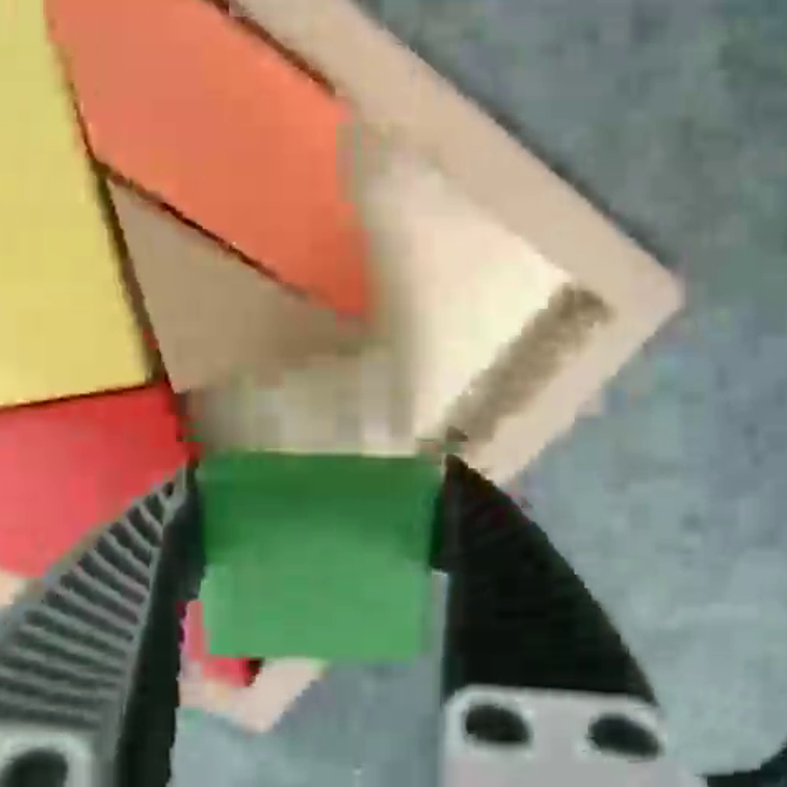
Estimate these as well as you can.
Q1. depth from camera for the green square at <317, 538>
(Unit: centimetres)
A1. about 12.0 cm

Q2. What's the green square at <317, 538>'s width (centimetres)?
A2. about 3.6 cm

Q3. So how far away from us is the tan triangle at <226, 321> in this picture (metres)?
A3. about 0.119 m

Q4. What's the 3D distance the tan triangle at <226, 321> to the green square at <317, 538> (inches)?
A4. about 1.5 in

